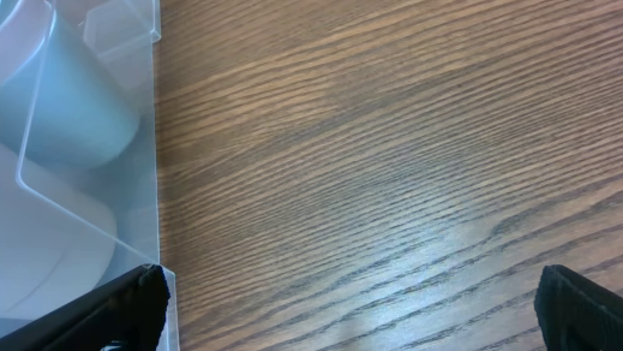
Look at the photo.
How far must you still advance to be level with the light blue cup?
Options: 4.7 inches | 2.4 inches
4.7 inches

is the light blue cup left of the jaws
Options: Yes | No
Yes

